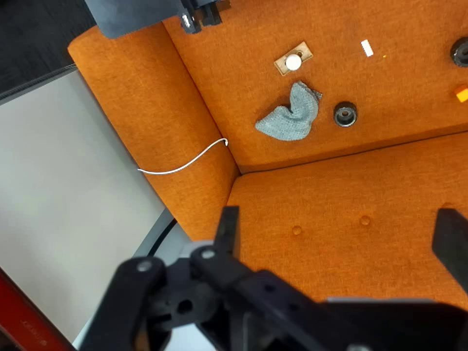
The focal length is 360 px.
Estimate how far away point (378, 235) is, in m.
0.831
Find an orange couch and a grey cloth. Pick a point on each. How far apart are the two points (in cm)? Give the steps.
Orange couch: pixel (351, 263), depth ≈ 82.5 cm
Grey cloth: pixel (294, 114), depth ≈ 91.5 cm
Offset across the image ≈ 38.1 cm
Depth offset = 91.5 − 82.5 = 9.0 cm
Total distance = √(offset across the image² + depth offset²) = √(38.1² + 9.0²) = 39.1 cm
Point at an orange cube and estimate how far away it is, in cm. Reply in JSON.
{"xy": [463, 93], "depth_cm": 84.8}
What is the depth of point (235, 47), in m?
0.916
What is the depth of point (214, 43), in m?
0.922
